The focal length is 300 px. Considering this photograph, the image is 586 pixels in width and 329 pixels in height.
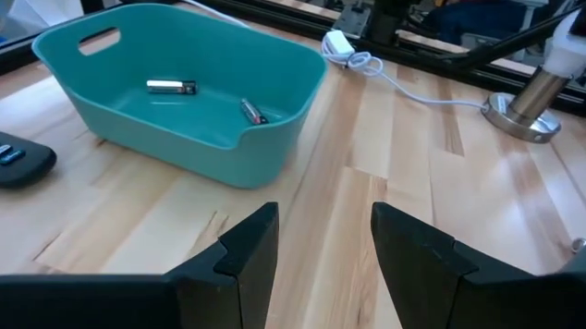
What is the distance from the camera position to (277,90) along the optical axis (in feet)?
1.00

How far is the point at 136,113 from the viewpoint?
0.29m

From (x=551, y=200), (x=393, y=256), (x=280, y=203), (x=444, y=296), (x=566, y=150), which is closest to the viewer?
(x=444, y=296)

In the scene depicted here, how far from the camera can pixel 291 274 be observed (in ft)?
0.67

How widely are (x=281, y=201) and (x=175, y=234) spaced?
0.276ft

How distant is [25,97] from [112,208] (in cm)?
17.3

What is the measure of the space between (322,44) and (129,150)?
33.3 centimetres

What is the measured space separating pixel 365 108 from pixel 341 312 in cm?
25.6

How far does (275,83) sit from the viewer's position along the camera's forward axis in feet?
0.99

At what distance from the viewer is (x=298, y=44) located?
28.2 centimetres

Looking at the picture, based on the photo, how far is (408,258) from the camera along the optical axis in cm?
7.8

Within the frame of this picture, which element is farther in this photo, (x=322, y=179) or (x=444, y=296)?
(x=322, y=179)

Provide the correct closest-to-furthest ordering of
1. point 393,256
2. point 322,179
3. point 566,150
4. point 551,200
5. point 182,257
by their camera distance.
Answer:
point 393,256
point 182,257
point 322,179
point 551,200
point 566,150

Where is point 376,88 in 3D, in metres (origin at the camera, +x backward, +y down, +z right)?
(-0.421, -0.107, 0.118)

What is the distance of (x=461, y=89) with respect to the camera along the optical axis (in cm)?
46.4

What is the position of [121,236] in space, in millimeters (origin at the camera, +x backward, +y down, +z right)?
(-202, 48, -116)

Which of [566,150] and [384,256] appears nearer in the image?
[384,256]

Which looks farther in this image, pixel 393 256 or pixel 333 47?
pixel 333 47

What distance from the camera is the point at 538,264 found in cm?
24.1

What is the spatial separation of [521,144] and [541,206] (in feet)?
0.37

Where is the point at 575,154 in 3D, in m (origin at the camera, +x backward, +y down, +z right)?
(-0.381, -0.013, 0.367)

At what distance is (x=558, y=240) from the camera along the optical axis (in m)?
0.27

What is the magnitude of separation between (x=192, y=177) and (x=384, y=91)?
293 millimetres
